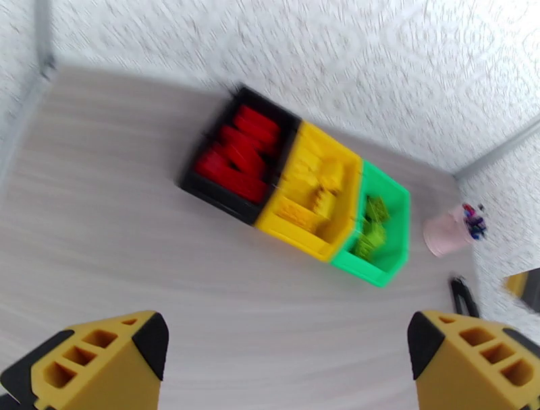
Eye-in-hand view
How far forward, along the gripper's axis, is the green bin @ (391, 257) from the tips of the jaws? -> About 29.6 cm
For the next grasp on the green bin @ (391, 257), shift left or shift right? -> Right
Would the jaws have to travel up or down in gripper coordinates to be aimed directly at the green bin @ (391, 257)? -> Down
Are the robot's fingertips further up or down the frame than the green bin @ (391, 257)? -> Down
